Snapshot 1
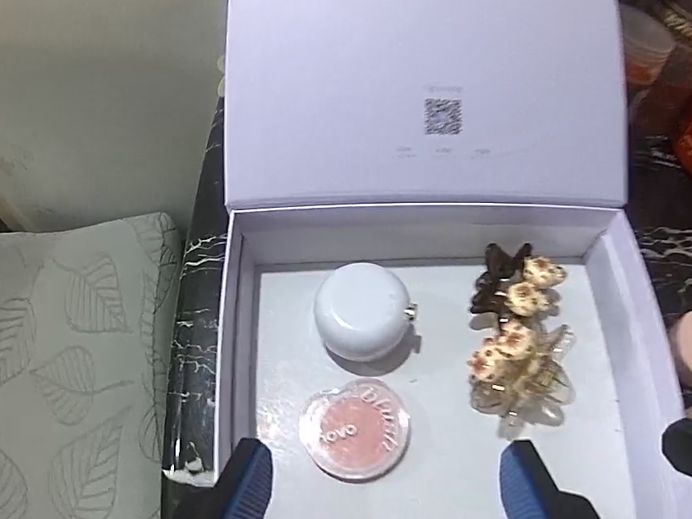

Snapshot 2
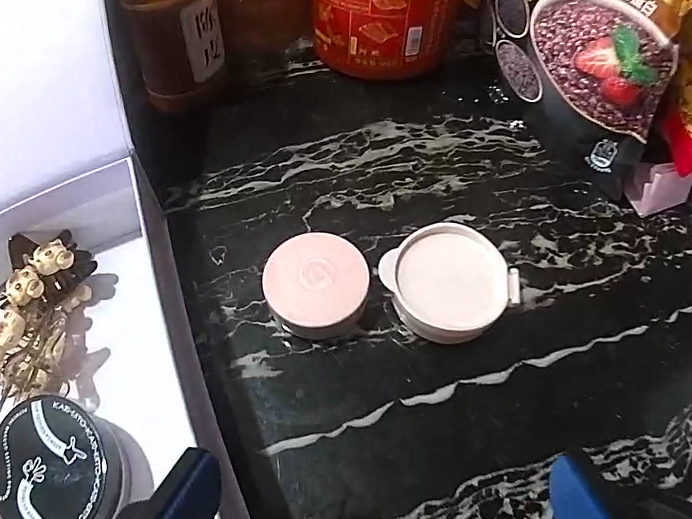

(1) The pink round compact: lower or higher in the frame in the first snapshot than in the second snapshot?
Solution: lower
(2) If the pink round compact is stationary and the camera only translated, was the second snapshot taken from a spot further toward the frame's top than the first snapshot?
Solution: no
